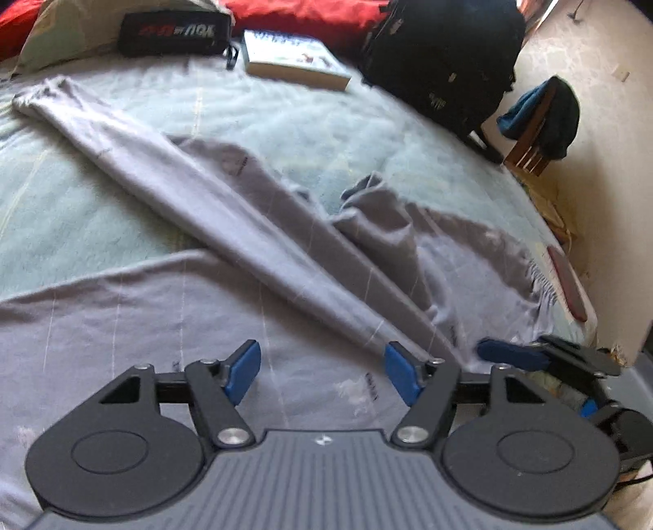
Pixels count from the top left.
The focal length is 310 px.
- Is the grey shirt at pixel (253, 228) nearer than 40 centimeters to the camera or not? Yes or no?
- Yes
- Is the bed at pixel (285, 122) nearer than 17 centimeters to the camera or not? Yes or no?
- No
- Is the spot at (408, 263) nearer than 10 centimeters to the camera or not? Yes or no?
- No
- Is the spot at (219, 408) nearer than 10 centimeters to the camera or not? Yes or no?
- Yes
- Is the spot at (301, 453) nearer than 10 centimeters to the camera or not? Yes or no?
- Yes
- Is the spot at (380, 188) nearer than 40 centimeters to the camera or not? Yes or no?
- Yes
